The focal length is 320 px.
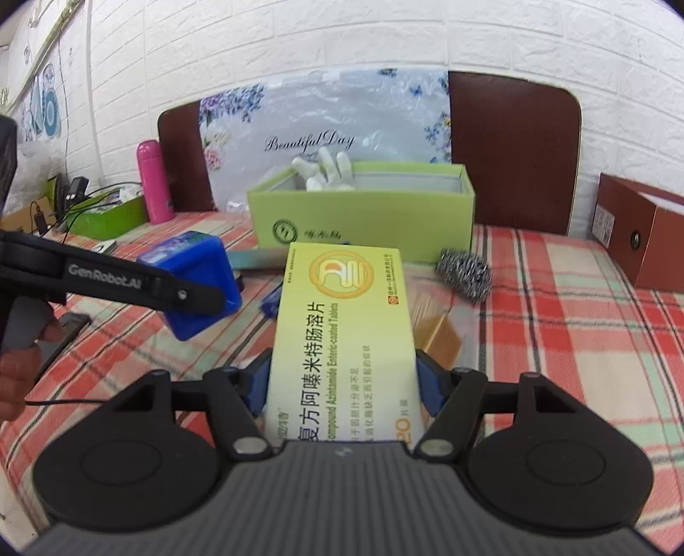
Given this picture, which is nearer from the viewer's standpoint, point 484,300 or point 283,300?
point 283,300

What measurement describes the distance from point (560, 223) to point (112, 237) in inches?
34.38

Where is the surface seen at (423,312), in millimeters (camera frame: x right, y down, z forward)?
(77, 32, 298)

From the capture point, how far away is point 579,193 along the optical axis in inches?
15.79

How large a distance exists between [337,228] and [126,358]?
0.918 ft

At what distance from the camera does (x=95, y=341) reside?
27.4 centimetres

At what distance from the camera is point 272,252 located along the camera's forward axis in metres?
0.357

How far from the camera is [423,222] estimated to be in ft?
1.119

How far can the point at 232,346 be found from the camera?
27.1 cm

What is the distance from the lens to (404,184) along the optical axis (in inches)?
18.64

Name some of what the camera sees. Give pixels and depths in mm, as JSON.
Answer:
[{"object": "yellow carton", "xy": [342, 334], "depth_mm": 132}]

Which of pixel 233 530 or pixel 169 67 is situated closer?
pixel 233 530

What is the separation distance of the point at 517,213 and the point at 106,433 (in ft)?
1.741

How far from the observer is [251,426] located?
0.064m

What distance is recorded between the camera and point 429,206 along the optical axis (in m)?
0.329

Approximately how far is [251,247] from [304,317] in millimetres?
337

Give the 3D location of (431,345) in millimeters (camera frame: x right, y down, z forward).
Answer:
(59, 46, 206)

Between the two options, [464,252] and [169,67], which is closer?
[464,252]
